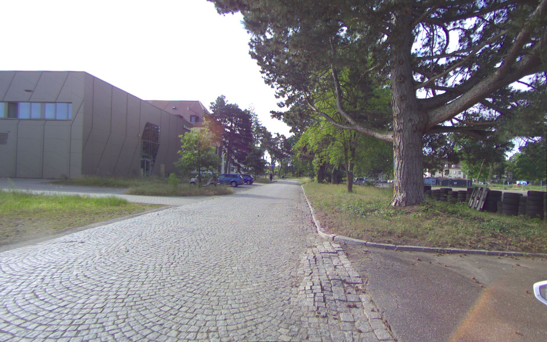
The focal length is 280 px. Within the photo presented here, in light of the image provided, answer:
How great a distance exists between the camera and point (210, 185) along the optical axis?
24411 mm

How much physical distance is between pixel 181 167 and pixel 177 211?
42.2 feet

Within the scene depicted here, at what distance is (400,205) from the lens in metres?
9.11

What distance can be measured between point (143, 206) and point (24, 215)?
3.57 metres

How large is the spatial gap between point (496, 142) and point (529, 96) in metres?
9.07

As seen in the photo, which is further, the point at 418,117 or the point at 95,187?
the point at 95,187

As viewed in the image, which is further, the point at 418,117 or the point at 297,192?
the point at 297,192

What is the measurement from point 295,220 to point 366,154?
53.8 ft

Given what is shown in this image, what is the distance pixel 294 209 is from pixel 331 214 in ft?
10.1

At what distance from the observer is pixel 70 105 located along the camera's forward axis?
2635cm

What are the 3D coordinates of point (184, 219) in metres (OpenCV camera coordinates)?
(-2.79, 1.35, 8.58)

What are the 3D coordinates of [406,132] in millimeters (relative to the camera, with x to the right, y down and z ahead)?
(4383, -1309, 9362)

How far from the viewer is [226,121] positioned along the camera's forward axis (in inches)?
2684

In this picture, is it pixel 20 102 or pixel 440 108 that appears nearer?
pixel 440 108

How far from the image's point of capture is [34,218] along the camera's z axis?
801 centimetres

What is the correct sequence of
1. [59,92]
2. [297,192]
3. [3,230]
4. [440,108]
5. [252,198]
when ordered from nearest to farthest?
[3,230] → [440,108] → [252,198] → [297,192] → [59,92]

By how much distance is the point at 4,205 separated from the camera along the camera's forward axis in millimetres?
9281

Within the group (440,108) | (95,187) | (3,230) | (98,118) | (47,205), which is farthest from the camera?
(98,118)

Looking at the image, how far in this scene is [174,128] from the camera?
46640 millimetres

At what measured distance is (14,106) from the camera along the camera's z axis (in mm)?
30515

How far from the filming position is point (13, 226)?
6.95m

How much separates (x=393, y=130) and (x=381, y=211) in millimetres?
2927

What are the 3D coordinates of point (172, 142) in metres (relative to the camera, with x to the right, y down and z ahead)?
(-16.87, -4.73, 45.93)
